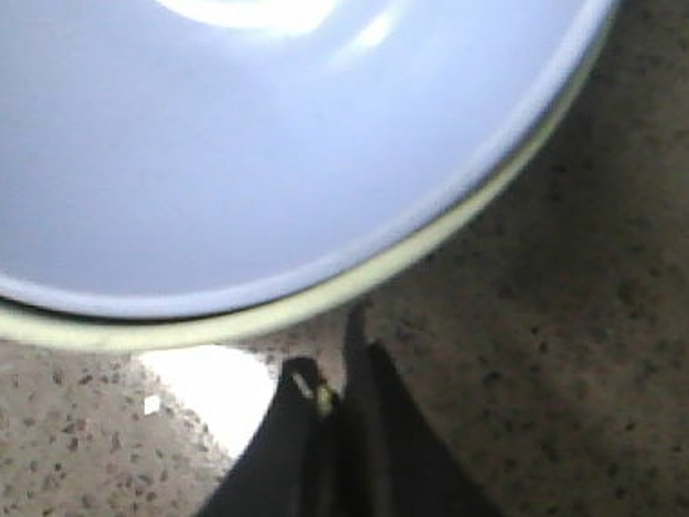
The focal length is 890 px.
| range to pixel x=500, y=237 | 6.5 inches |
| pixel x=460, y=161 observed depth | 4.3 inches |
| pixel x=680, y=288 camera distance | 6.3 inches |
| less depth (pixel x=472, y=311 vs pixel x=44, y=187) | pixel x=44, y=187 |
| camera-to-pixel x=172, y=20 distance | 6.3 inches |
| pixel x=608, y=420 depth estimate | 6.3 inches |
